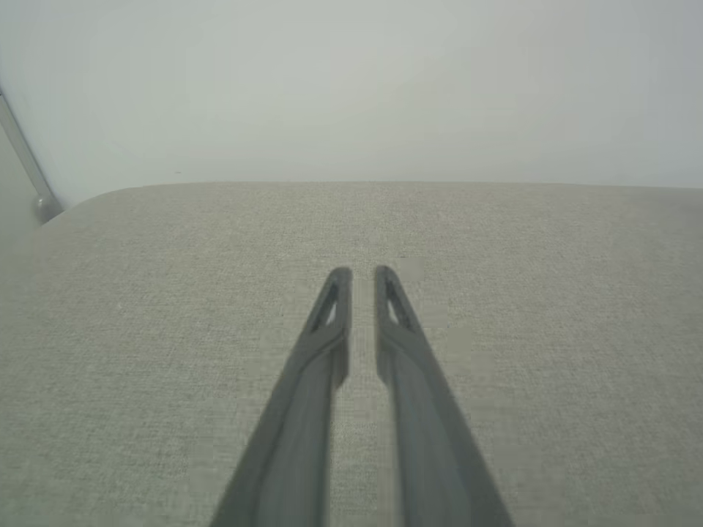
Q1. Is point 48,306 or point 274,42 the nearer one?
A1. point 48,306

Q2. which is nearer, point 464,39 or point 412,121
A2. point 464,39

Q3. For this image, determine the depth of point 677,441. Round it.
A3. 17 centimetres

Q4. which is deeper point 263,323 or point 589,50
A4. point 589,50

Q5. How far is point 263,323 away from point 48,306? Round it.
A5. 17 centimetres

